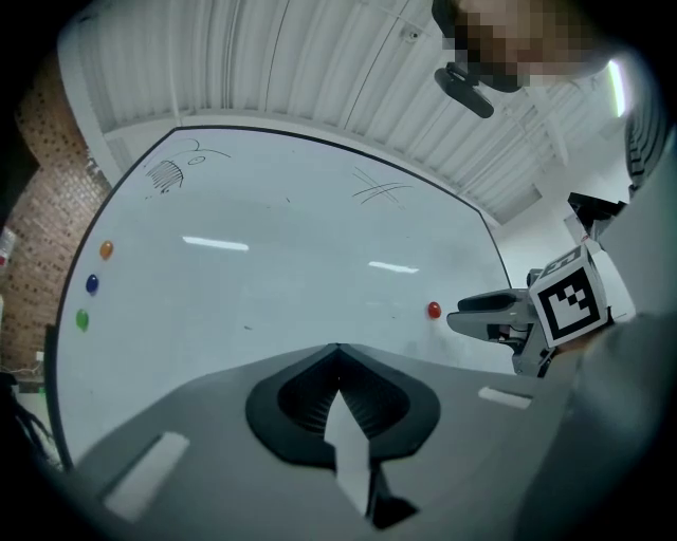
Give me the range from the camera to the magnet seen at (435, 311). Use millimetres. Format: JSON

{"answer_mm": 247}

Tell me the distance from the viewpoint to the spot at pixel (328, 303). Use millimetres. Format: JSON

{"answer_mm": 207}

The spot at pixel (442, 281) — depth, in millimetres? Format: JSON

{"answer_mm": 298}

